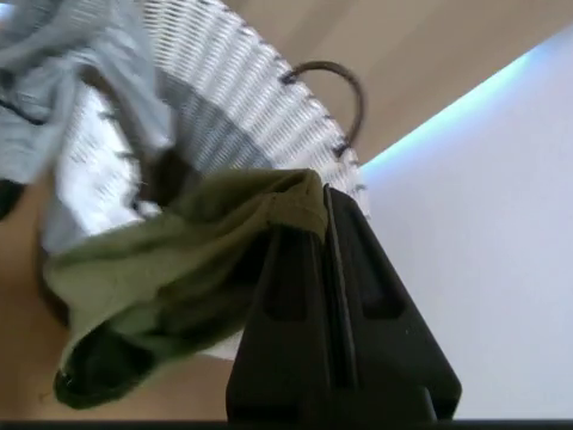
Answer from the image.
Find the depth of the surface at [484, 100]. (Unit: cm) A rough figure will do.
Its depth is about 76 centimeters.
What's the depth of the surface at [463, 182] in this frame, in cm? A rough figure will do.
It's roughly 77 centimeters from the lens.
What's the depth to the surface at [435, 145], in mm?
It's 823 millimeters away.
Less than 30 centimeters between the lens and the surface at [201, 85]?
No
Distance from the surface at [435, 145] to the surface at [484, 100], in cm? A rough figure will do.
Around 12 centimeters, point to point.
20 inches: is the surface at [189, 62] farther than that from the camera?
Yes
